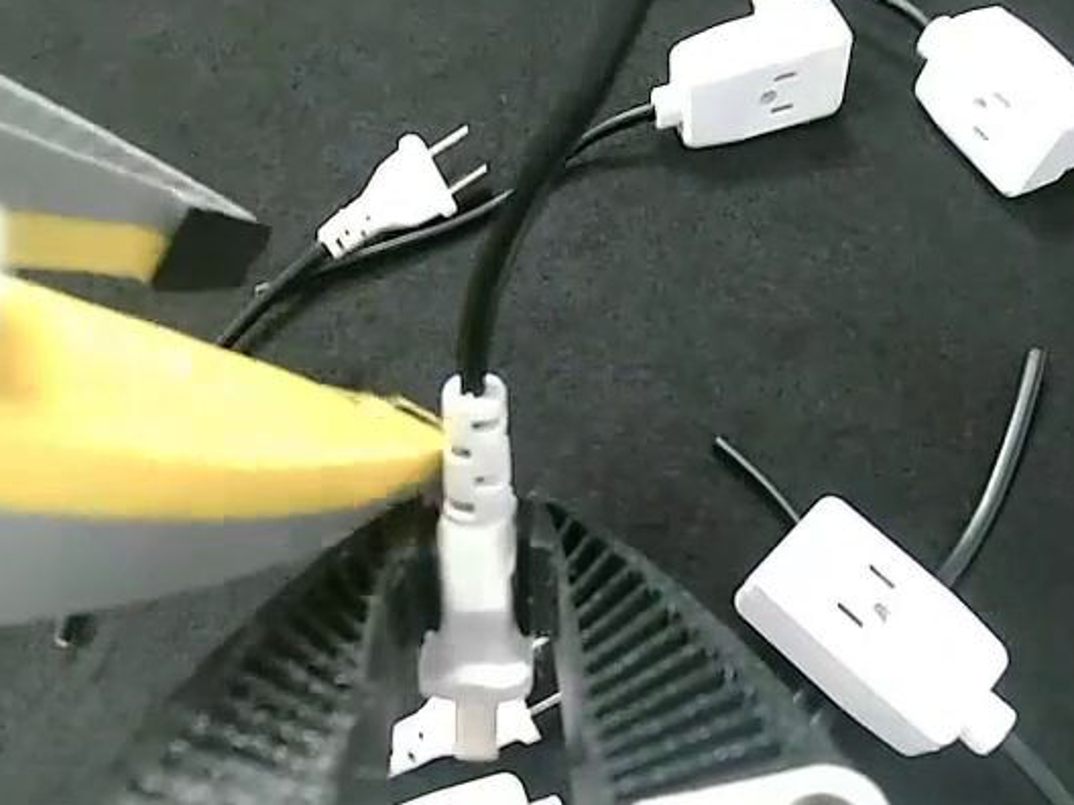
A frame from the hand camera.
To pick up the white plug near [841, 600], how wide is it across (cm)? 3.2 cm.
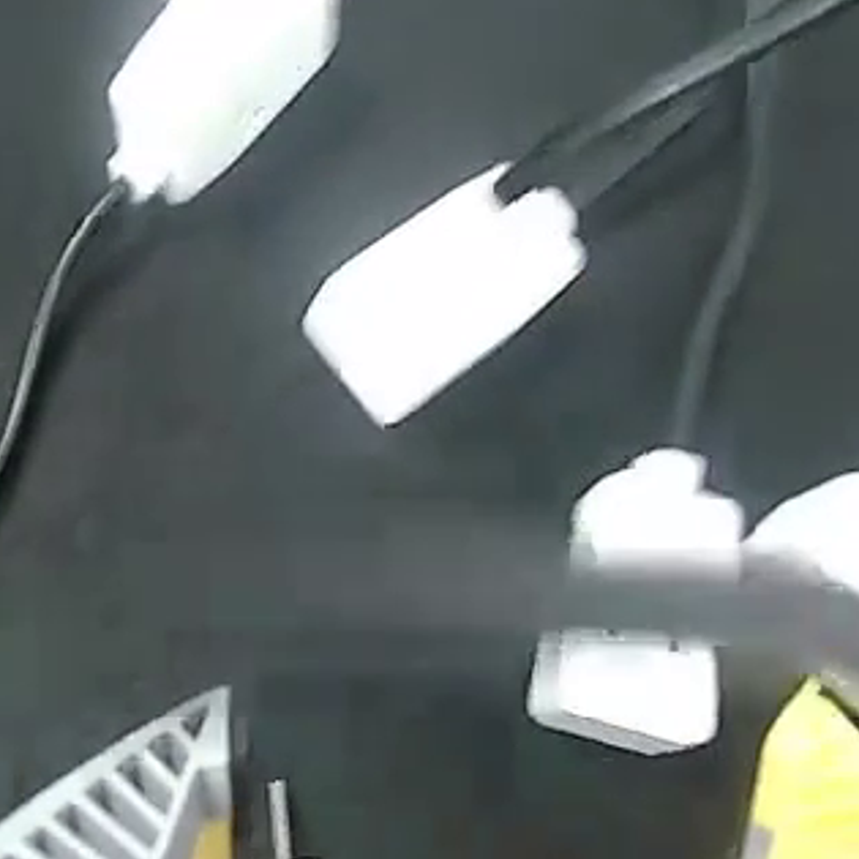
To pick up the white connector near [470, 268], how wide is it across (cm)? 3.0 cm.
